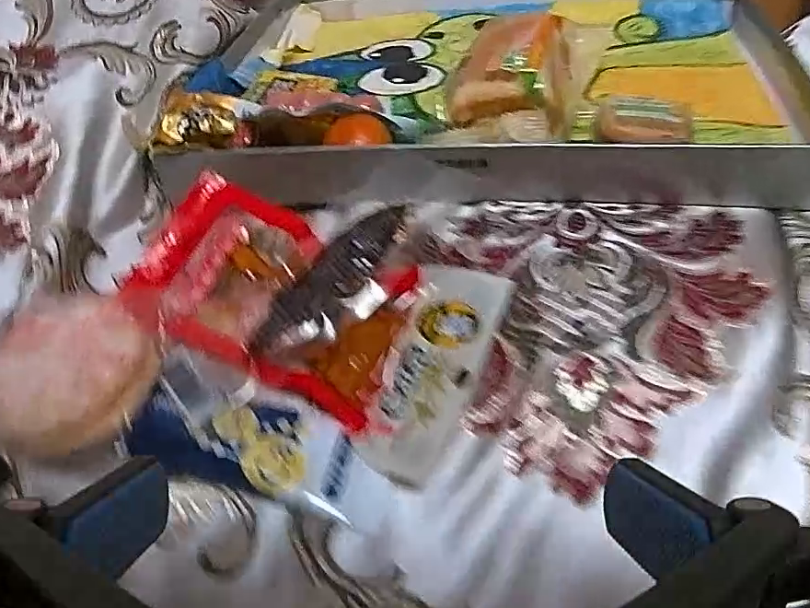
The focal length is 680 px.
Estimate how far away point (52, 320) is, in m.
0.252
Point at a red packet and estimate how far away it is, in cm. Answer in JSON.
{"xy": [242, 294], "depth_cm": 27.9}
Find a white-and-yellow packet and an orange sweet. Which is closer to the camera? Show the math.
White-and-yellow packet: at (433, 368), depth ≈ 25.0 cm
Orange sweet: at (356, 132), depth ≈ 32.7 cm
Depths: 25.0 < 32.7
Closer: white-and-yellow packet
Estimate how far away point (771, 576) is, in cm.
7.1
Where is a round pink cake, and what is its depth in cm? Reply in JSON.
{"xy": [67, 379], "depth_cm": 22.9}
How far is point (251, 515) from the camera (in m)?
0.232
